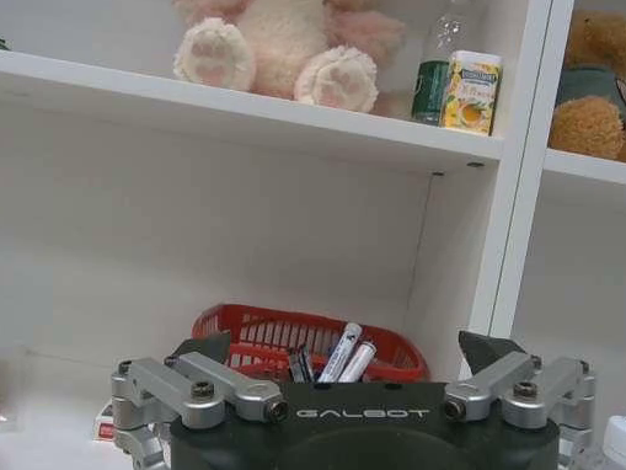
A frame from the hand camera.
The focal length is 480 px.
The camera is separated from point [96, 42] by 629 mm.
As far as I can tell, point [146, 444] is 160 mm from the camera.
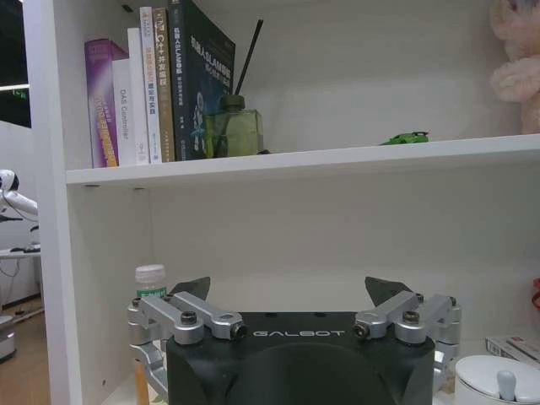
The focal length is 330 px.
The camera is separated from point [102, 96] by 502 mm.
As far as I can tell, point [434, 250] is 624 mm from the camera.
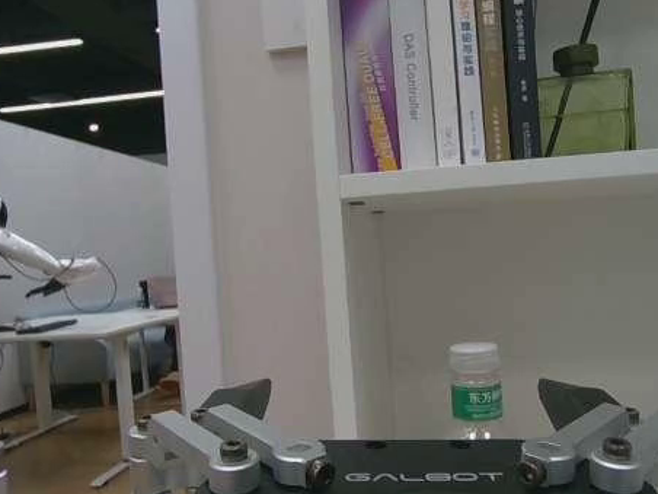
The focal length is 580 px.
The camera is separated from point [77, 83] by 6742 mm.
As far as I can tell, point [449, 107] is 476 mm from the camera.
